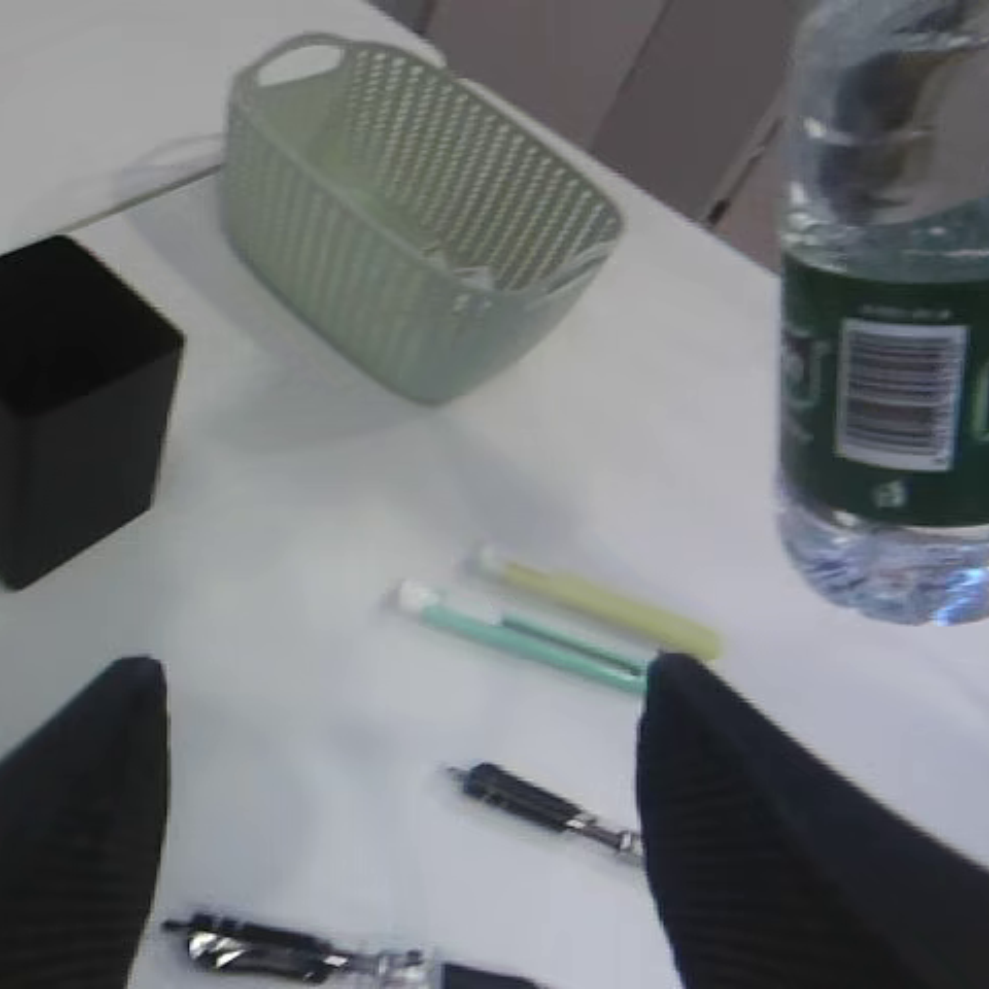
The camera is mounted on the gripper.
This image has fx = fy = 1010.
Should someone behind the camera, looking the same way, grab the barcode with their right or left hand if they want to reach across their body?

Left.

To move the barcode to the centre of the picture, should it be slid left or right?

Left.

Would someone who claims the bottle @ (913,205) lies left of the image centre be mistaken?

Yes.

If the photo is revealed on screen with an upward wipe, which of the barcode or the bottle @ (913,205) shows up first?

The barcode.

